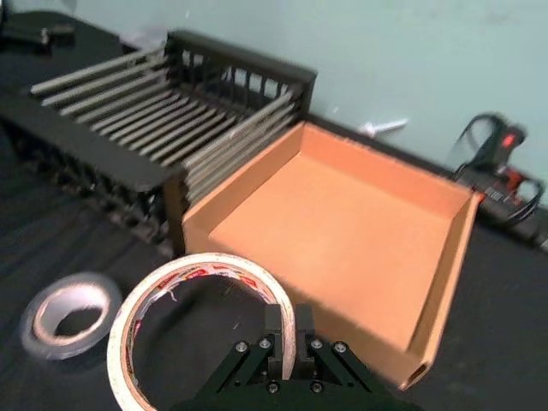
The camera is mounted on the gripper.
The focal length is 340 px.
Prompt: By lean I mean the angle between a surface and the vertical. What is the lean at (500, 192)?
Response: 59 deg

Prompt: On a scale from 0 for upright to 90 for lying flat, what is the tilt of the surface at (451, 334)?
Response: 90 deg

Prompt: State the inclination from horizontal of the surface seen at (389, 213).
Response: 1 deg

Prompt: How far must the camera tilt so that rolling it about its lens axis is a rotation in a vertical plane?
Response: 42 deg

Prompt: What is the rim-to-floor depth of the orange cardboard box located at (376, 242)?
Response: 3.8 centimetres

